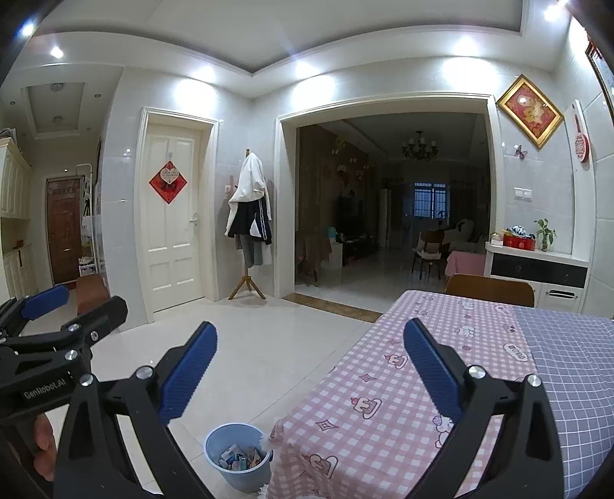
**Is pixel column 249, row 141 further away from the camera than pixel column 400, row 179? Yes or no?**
no

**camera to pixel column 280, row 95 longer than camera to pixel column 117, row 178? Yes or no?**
yes

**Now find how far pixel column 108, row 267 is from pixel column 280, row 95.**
Around 8.5 feet, point to point.

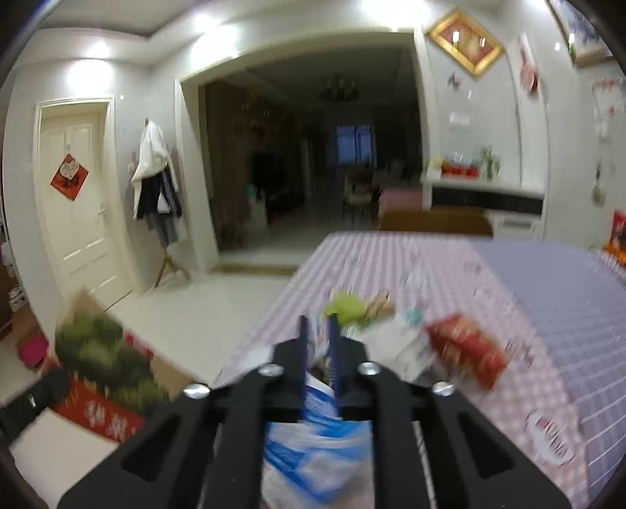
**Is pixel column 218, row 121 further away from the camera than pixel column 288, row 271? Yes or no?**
yes

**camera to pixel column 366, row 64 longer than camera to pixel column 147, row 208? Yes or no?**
yes

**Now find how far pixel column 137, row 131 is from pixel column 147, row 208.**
Around 3.2 feet, point to point.

